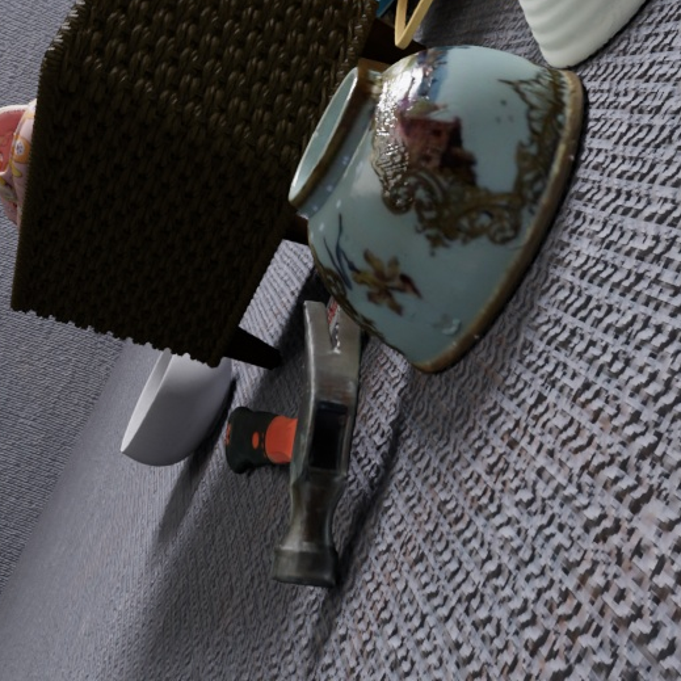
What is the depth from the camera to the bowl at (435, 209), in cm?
56.8
